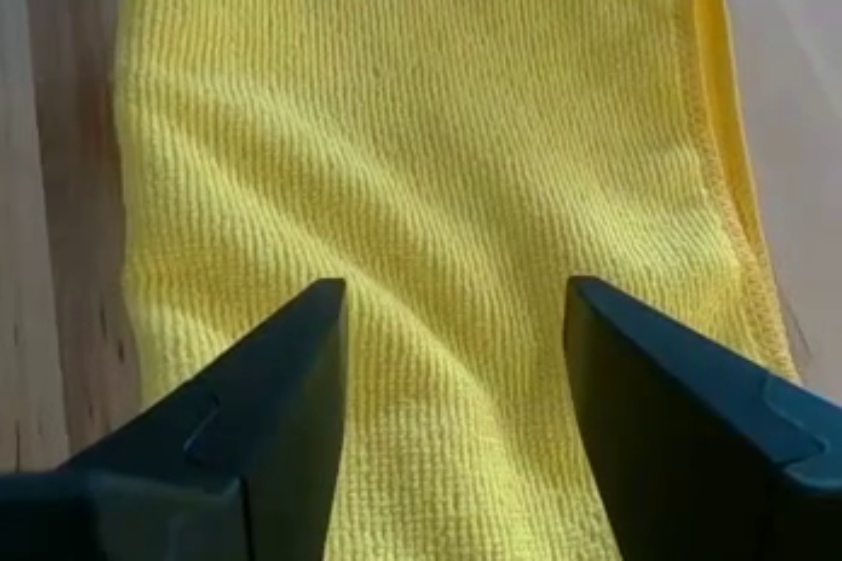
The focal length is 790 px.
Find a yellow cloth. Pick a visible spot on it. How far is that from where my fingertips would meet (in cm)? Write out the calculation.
Where the fingertips would meet: at (466, 310), depth ≈ 10.9 cm
Yellow cloth: at (427, 102), depth ≈ 20.6 cm
Ahead = object depth − fingertip depth = 20.6 − 10.9 = 9.7 cm
Right of the fingertips ≈ -0.1 cm
Down from the fingertips ≈ -3.8 cm
Total distance = √(ahead² + right² + down²) = √(9.7² + (-0.1)² + (-3.8)²) = 10.4 cm
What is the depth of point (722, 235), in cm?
21.0
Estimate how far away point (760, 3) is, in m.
0.251
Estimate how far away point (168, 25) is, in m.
0.192
